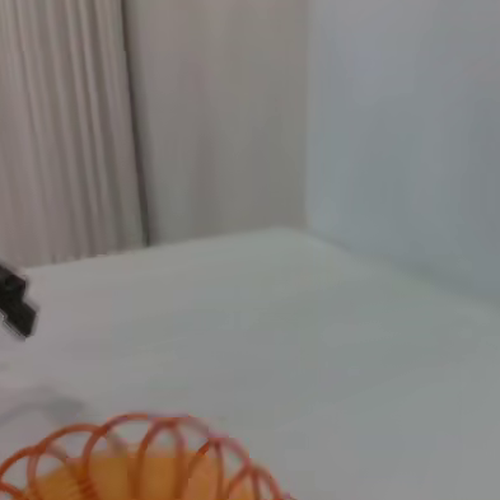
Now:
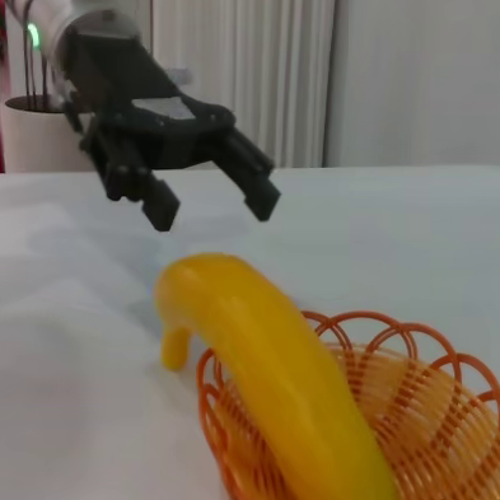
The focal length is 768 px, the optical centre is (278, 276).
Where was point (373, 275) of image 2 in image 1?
[167, 359]
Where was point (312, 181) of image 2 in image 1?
[117, 267]
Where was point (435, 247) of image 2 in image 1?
[228, 318]
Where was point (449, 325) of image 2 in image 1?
[236, 397]
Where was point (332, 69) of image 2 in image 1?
[137, 141]
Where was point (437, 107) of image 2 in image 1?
[235, 170]
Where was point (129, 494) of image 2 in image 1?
out of view
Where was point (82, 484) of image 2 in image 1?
out of view
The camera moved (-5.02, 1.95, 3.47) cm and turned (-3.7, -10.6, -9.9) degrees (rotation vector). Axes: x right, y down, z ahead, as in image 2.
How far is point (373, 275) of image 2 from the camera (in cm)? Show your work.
Same point in image 1: (167, 359)
Lens distortion: small
With the camera's turn undone = (167, 359) rotated by (3.7, 10.6, 9.9) degrees = (301, 301)
Shift in x = 301 − 373 = -72 px
Pixels from centre = 301 − 278 = 23 px
Depth = (focal length × move right − pixels from centre × move ahead) ÷ shift = (768 × (-5.02) − 23 × 3.47) ÷ (-72) = (-3855.36 − 79.81) ÷ (-72) = -3935.17 ÷ (-72) = 54.7 cm
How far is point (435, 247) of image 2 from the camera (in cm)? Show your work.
Same point in image 1: (228, 318)
Lens distortion: small
With the camera's turn undone = (228, 318) rotated by (3.7, 10.6, 9.9) degrees = (368, 272)
Shift in x = 368 − 435 = -67 px
Pixels from centre = 368 − 278 = 90 px
Depth = (focal length × move right − pixels from centre × move ahead) ÷ shift = (768 × (-5.02) − 90 × 3.47) ÷ (-67) = (-3855.36 − 312.3) ÷ (-67) = -4167.66 ÷ (-67) = 62.2 cm
